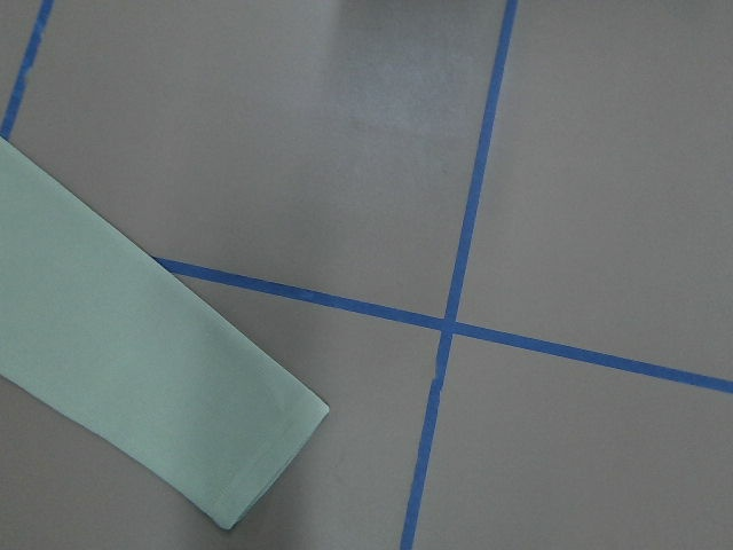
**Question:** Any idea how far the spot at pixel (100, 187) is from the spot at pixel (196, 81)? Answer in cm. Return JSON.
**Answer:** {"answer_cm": 12.1}

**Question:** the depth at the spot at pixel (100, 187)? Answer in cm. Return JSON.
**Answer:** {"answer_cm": 44.4}

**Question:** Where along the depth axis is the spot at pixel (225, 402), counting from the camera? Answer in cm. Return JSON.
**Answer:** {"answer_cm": 42.6}

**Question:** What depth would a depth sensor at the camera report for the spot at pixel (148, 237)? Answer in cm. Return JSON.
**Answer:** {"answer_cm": 44.0}

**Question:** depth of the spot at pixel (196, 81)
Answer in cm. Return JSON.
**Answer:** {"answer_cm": 45.8}

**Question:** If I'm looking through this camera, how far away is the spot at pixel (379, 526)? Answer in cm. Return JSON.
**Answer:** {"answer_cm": 41.9}

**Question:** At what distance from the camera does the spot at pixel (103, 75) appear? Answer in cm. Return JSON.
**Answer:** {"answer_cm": 45.6}

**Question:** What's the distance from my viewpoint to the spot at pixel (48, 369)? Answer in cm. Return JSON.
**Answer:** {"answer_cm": 42.4}

